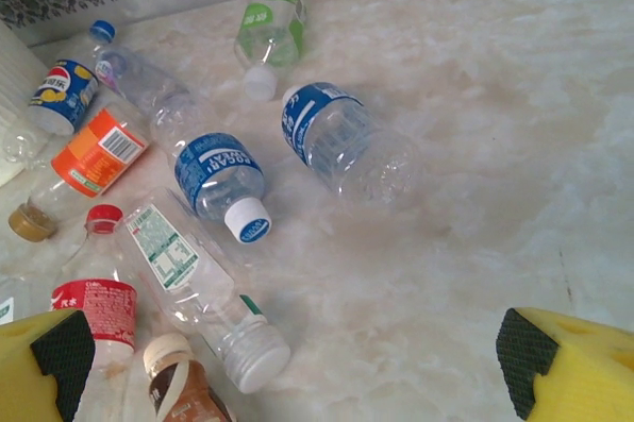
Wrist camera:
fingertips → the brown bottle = 20.5cm.
